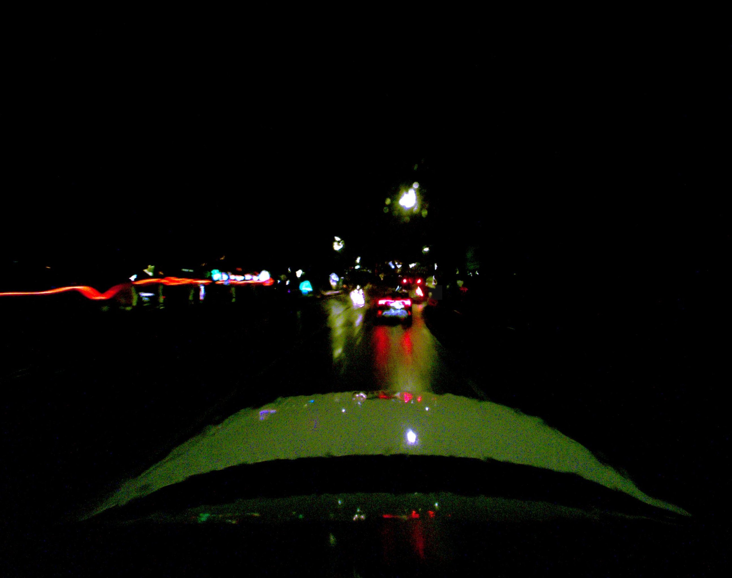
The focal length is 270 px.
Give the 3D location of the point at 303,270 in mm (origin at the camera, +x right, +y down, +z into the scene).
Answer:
(-9546, -2303, 38710)

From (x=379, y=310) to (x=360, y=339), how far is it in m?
4.32

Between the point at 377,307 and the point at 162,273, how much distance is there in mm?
12652

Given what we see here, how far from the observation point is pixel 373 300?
12.5 meters

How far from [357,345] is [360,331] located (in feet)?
8.07

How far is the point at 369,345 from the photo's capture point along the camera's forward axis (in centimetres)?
738

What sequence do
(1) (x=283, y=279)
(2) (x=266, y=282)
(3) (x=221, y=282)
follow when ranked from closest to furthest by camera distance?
(1) (x=283, y=279) → (3) (x=221, y=282) → (2) (x=266, y=282)

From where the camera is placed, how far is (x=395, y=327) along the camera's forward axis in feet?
40.3

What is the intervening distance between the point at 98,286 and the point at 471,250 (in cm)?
4303

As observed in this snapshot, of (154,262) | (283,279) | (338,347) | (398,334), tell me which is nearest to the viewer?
(338,347)

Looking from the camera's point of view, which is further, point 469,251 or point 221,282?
point 221,282

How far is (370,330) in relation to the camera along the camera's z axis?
10333 millimetres

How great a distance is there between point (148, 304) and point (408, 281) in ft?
90.8

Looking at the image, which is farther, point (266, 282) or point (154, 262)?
point (266, 282)

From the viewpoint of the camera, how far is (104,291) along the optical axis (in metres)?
32.9

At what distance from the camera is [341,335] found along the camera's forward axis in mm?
9324

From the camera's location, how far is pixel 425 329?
1087 cm

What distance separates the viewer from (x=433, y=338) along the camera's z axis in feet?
29.2

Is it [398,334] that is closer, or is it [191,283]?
[398,334]

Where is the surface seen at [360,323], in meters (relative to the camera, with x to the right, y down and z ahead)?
(-0.47, 1.62, 12.49)

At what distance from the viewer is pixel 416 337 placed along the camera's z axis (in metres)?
9.02

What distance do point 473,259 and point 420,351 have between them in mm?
4297

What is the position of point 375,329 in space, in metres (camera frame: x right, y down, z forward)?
(0.18, 1.62, 10.60)
